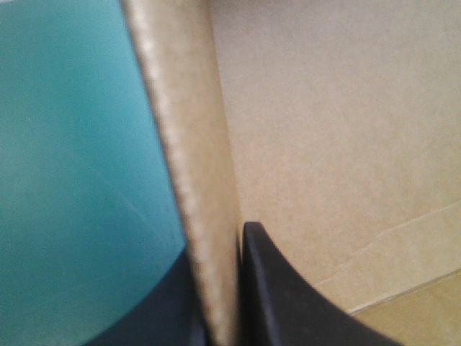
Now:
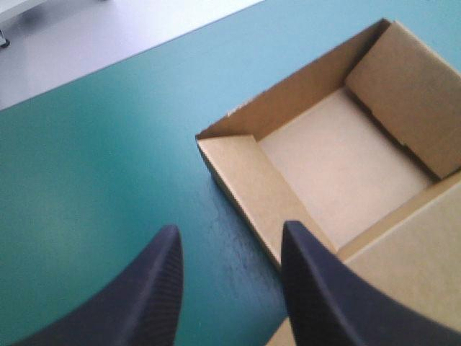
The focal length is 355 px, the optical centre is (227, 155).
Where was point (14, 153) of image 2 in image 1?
out of view
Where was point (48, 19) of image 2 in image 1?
out of view
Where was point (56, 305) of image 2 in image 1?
out of view
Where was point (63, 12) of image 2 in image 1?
out of view
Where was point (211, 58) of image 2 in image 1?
out of view
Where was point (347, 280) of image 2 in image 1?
on the gripper
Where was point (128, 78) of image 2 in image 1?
out of view
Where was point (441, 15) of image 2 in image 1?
out of view
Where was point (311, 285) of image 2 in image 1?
on the gripper
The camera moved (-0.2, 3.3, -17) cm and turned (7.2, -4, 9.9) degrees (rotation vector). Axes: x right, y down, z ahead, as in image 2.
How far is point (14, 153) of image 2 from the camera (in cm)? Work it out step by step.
In image 1: out of view, so can't triangulate
Estimated depth ≈ 56.1 cm
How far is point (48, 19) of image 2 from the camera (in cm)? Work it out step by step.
In image 1: out of view, so can't triangulate
Estimated depth ≈ 187.7 cm
